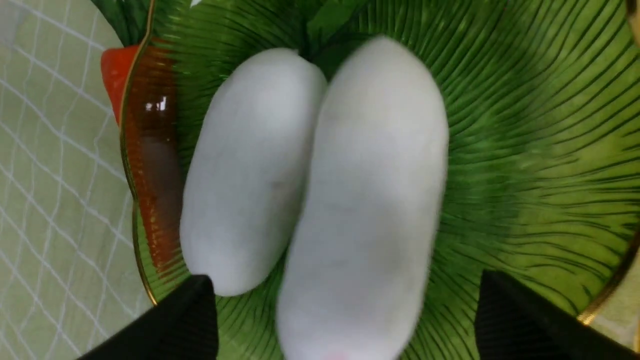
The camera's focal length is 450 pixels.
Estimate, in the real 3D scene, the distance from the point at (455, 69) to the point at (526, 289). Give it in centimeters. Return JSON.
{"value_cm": 11.1}
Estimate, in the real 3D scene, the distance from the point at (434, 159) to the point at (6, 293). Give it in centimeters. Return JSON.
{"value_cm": 47.9}
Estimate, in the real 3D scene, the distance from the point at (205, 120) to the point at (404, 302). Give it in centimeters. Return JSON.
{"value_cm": 12.2}
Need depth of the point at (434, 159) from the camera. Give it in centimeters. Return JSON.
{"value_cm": 15.1}
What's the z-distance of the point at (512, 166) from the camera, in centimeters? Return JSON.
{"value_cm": 17.1}
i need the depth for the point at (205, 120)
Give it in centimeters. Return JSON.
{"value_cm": 20.9}
